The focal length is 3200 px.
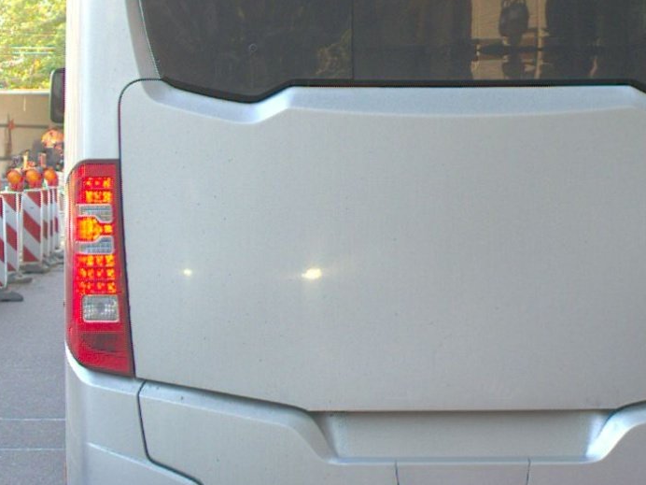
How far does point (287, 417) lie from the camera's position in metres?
9.85

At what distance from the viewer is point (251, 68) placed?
984cm

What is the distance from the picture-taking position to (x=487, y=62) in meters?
9.86

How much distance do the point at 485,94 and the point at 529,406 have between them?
0.96m

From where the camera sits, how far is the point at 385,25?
984cm

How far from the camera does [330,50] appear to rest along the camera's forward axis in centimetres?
983

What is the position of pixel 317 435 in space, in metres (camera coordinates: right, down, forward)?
(-0.02, 0.59, 9.90)

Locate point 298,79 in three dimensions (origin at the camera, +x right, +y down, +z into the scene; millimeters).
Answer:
(-76, -498, 9870)

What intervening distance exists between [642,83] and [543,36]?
36 cm

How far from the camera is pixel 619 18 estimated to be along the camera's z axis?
987cm

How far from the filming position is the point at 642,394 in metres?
9.94

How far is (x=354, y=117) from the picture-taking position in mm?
9847

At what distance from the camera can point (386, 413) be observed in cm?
985

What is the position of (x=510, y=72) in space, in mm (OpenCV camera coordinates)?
(574, -518, 9819)
